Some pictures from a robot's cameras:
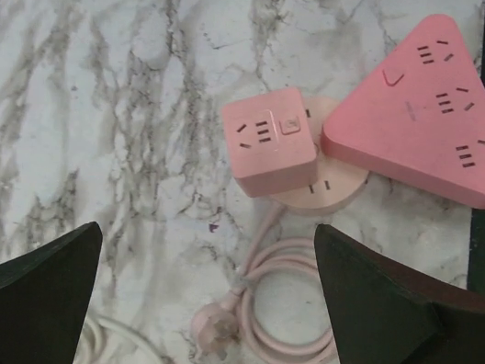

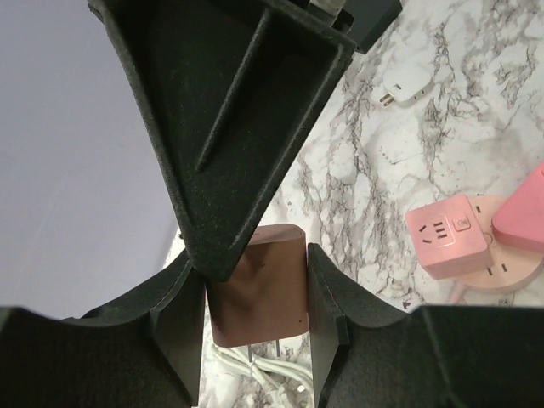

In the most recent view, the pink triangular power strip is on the right.
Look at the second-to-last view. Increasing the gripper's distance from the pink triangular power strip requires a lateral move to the left.
